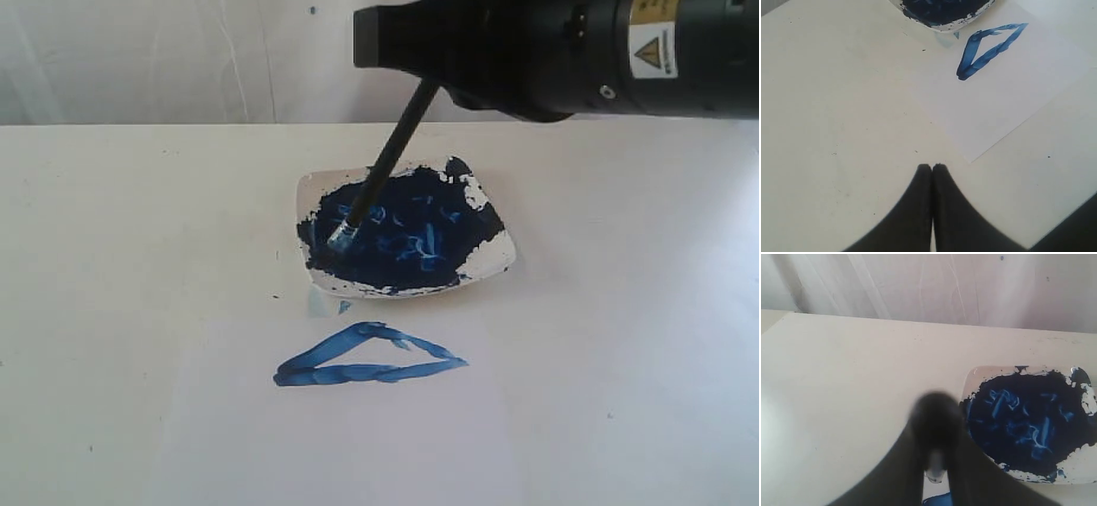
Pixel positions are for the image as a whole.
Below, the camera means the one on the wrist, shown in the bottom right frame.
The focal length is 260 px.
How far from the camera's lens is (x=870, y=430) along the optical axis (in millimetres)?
566

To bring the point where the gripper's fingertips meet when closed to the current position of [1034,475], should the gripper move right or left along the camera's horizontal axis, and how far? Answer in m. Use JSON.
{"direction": "right", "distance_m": 0.164}

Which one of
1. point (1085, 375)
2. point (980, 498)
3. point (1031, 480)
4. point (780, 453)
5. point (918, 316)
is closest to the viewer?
point (980, 498)

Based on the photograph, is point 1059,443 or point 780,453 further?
point 780,453

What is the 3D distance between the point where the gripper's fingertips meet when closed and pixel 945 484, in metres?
0.364

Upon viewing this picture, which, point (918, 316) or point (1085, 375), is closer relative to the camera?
point (1085, 375)

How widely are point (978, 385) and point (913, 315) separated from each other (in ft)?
1.572

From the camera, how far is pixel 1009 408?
1.679 feet

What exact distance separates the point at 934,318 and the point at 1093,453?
63.6 cm

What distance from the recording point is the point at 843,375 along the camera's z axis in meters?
0.726

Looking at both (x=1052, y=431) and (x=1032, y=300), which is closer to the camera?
(x=1052, y=431)

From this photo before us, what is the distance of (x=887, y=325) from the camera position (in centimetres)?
85.7

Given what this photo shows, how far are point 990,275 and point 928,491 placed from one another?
21.71 inches

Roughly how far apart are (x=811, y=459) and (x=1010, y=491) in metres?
0.578

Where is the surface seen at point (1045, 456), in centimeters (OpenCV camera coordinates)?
(19.2, 14.5, 43.0)

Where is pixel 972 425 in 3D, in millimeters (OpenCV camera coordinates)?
(85, 111, 500)

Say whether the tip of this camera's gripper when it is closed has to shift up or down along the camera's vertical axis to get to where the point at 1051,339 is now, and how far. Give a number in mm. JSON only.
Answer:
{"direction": "up", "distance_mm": 104}

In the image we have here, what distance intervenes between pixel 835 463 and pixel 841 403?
6.33 inches

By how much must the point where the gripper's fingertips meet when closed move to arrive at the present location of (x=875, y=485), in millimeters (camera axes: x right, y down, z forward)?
(-16, -2, -51)

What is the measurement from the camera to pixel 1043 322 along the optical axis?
0.720m

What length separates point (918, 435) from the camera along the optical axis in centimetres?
10.2

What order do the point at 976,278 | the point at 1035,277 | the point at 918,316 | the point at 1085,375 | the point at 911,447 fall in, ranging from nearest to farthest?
the point at 911,447 → the point at 1085,375 → the point at 1035,277 → the point at 976,278 → the point at 918,316

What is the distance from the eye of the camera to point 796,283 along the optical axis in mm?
1151

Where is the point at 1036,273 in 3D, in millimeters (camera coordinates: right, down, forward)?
(264, -232, 638)

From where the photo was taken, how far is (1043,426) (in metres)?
0.467

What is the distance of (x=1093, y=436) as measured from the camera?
427 millimetres

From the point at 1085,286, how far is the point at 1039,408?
0.328 m
